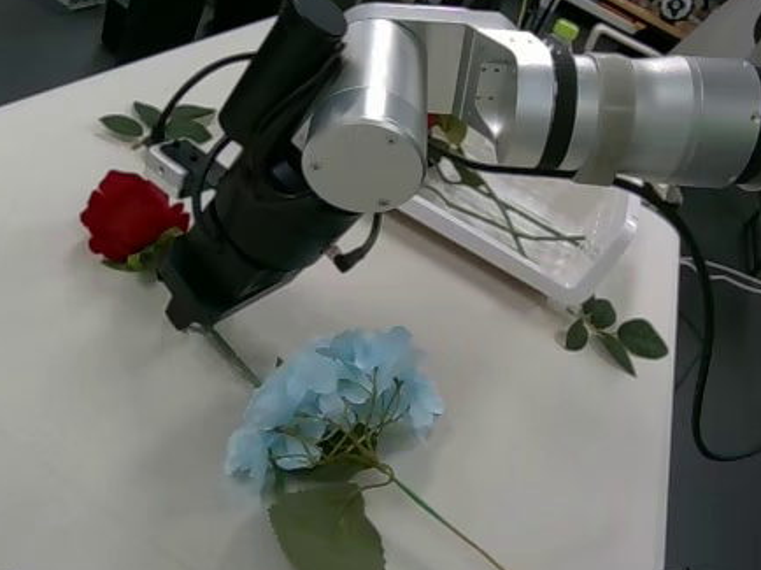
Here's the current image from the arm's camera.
If a banner gradually covered the image from the top down, which of the green stem at (397, 483) or the red rose at (123, 216) would be hidden first?
Options: the green stem | the red rose
=> the red rose
If the red rose at (123, 216) and the green stem at (397, 483) got mixed up and traded places, where would the green stem at (397, 483) sit relative to the red rose at (123, 216) afterward, right or left?
Options: right | left
=> left
If the image were flipped left-to-right, on which side of the blue hydrangea at (290, 420) would the red rose at (123, 216) be, left or right?
Options: right | left
=> right
With y measured upward from the image's bottom edge, which of the red rose at (123, 216) or the blue hydrangea at (290, 420) comes first when sorting by y descending?
Options: the blue hydrangea | the red rose
=> the red rose
